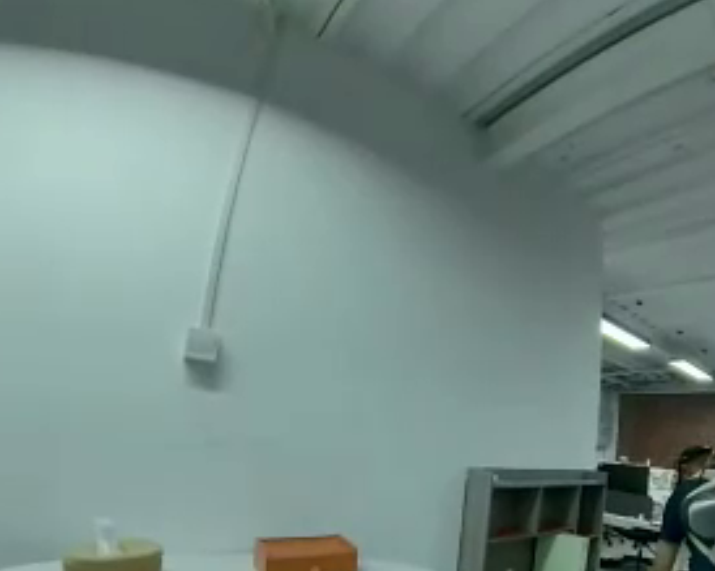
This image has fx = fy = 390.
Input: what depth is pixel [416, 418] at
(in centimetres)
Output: The depth is 132.9 cm.
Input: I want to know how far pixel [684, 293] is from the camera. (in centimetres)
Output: Depth: 281.7 cm.
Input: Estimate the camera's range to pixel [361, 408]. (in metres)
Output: 1.251 m, roughly.
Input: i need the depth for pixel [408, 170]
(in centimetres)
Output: The depth is 161.5 cm.
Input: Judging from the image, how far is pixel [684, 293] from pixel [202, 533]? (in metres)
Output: approx 3.840 m
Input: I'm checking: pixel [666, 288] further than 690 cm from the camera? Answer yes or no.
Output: no
